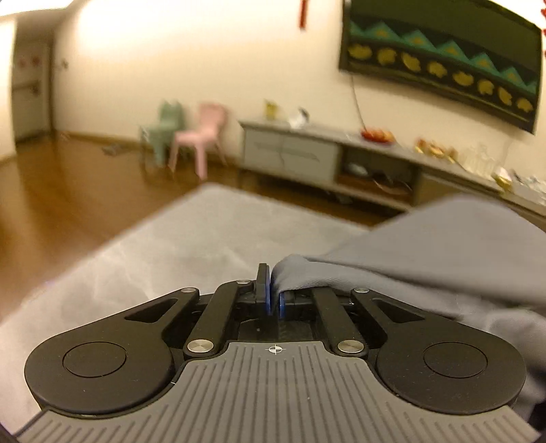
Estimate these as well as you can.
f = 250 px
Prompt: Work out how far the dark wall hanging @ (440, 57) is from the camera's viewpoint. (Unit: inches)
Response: 43.9

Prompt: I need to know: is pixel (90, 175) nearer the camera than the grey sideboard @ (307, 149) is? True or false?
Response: false

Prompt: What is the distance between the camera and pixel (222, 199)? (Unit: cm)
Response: 54.0

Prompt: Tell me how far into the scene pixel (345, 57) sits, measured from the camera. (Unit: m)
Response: 1.385

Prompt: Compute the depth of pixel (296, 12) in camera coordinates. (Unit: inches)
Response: 56.6

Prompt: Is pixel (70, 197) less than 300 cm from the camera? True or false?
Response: true

